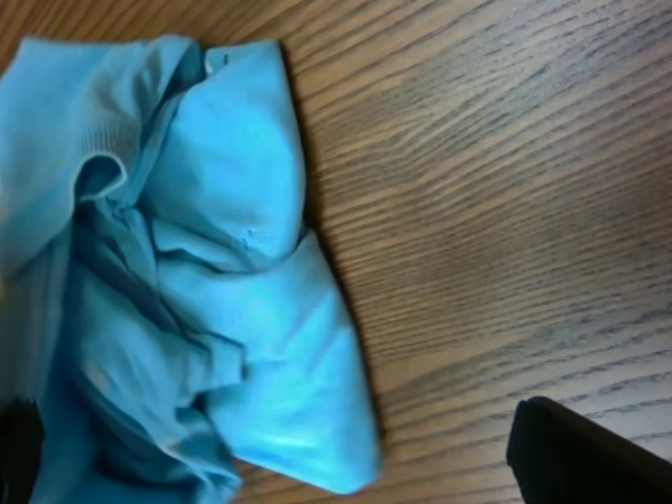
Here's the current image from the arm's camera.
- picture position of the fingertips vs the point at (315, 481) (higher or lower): higher
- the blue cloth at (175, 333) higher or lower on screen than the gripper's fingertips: higher
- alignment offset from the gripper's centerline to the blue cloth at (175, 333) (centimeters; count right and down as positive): (-4.9, 7.2)
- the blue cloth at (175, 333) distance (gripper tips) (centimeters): 15.7
